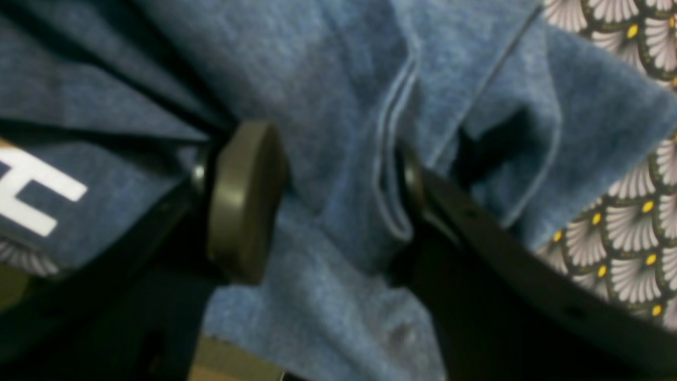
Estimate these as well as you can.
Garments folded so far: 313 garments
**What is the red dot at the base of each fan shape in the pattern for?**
The dots at the base of the fan shapes are yellow, not red, and they look decorative.

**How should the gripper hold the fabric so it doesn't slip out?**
Pinch a thick fold firmly

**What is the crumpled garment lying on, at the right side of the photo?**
A fan-patterned fabric or surface

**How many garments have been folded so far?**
So far, 313 garments have been folded.

**How far is the spot at (671, 312) away from the T-shirt seen at (306, 43), in inches? Tell me briefly.**
~10 inches

**Estimate the real-world distance between the spot at (388, 327) and the spot at (650, 290). Answer in inches. Tell me briefly.**
Approximately 6 inches.

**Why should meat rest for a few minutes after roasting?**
Resting lets the juices settle back through the meat, so less runs out when it is cut.

